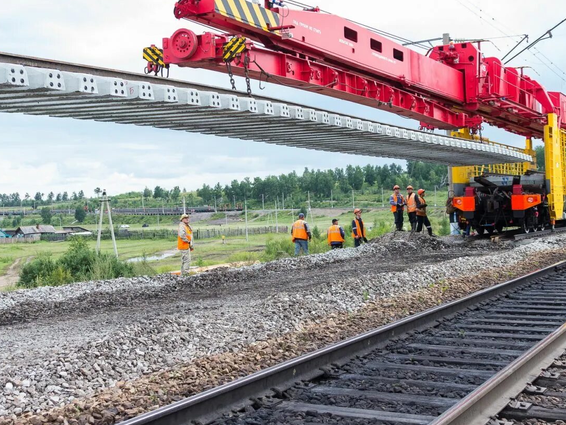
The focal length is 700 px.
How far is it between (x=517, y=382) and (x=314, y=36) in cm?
782

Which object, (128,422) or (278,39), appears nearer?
(128,422)

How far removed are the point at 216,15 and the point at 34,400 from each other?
669 cm

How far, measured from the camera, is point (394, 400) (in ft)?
16.3

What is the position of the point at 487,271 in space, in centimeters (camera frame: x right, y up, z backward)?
(385, -110, -1349)

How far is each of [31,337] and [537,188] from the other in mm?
16380

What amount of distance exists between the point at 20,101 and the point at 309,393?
551 centimetres

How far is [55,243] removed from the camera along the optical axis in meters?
24.8

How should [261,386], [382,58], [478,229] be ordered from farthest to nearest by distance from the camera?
1. [478,229]
2. [382,58]
3. [261,386]

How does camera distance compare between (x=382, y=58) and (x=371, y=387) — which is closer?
(x=371, y=387)

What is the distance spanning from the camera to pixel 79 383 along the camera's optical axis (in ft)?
18.8

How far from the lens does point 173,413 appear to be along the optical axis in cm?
441

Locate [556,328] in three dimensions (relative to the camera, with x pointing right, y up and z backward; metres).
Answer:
(2.77, -1.16, -7.30)

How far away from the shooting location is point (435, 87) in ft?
51.6

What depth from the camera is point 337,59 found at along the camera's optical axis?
41.1ft

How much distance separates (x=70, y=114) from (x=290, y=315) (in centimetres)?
428

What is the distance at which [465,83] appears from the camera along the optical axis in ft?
55.9

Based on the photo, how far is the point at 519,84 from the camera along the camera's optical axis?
61.6 ft

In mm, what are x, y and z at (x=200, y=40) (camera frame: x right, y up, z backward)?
(-1252, 2606, -10407)

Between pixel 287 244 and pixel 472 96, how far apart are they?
1130cm

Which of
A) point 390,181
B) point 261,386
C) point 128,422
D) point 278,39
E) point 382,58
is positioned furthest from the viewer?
point 390,181

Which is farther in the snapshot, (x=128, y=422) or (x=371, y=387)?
(x=371, y=387)

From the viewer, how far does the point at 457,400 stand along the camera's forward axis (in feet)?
15.9
